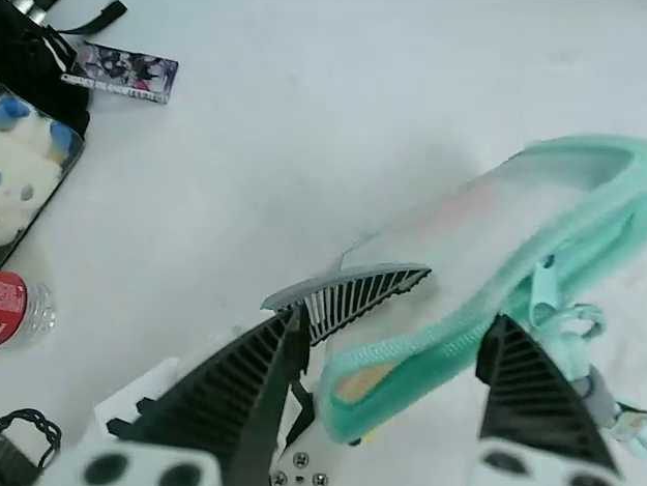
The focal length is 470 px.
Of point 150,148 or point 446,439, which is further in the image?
point 150,148

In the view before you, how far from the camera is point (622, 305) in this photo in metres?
0.300

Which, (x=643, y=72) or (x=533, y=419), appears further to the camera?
(x=643, y=72)

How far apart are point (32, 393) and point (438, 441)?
0.330m

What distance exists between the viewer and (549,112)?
14.08 inches

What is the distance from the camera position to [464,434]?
298mm

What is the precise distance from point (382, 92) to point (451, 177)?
4.01 inches

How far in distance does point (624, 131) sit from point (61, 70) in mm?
488

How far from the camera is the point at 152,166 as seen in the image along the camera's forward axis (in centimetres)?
44.1

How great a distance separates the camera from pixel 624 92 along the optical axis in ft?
1.135

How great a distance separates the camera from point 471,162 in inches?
14.19

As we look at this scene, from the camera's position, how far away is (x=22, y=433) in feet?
1.229

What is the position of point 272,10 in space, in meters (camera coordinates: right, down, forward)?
(-0.050, -0.231, 0.468)

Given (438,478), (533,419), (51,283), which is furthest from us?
(51,283)

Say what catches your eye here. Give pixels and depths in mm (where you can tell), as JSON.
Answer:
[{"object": "small printed packet", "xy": [124, 70], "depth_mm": 464}, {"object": "mint-green pouch", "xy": [533, 202]}, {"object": "red-labelled bottle", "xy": [10, 307], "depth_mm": 385}]

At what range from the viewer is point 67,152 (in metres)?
0.451

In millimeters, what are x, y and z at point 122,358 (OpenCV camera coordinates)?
(-162, 93, 384)

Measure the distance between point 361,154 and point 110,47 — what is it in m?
0.324
